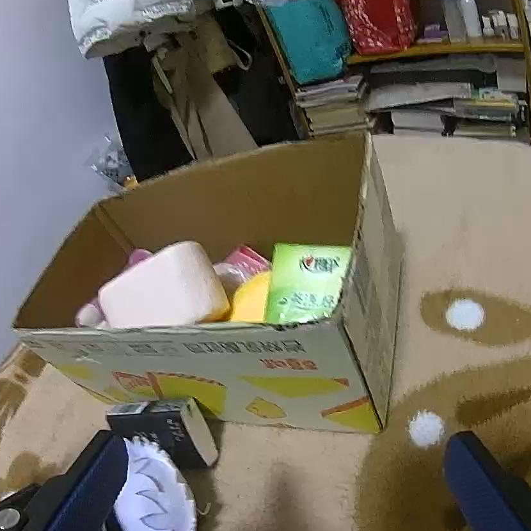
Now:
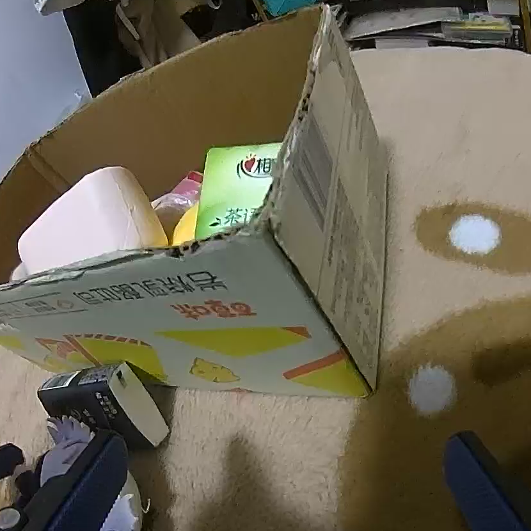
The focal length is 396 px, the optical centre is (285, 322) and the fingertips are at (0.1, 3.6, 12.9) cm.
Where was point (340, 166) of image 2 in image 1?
[374, 271]
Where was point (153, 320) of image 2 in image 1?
[239, 368]
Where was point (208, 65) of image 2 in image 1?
[268, 165]
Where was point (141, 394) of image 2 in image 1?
[201, 424]
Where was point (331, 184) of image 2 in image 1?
[369, 285]
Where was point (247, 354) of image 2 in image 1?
[299, 396]
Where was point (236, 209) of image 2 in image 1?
[299, 293]
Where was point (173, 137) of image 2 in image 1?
[232, 218]
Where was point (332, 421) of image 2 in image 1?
[351, 450]
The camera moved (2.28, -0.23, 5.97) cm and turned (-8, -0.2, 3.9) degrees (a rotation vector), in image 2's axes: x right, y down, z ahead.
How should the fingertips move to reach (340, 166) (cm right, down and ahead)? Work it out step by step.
Match in image 1: (374, 271)
Lens distortion: too large to triangulate
Estimated depth: about 12.2 cm
Right of the camera: about 1.8 cm
Down from the camera: about -5.1 cm
Offset = (right, down, depth) - fingertips = (1.8, -5.1, 12.2) - (0.1, 3.6, 12.9) = (1.7, -8.7, -0.7) cm
If I closed now, would that point be between the fingertips? no
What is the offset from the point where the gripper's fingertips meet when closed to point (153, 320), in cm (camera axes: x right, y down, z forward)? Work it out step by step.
Match in image 1: (239, 368)
Lens distortion: small
Corrected for the turn = (239, 368) rotated by (8, 0.2, -3.9) degrees = (242, 315)
Parallax in x = 242 - 153 = 89 px
Pixels from centre = 242 - 285 = -43 px
Depth = (focal length * move right - pixels from centre * move ahead) / parallax = (396 * 2.28 - (-43) * 5.97) / 89 = (902.88 - (-256.71)) / 89 = 1159.59 / 89 = 13.0 cm
Right of the camera: about -4.5 cm
Down from the camera: about -0.1 cm
Offset = (right, down, depth) - fingertips = (-4.5, -0.1, 13.0) - (0.1, 3.6, 12.9) = (-4.6, -3.7, 0.1) cm
If I closed now, would that point be between the fingertips? no
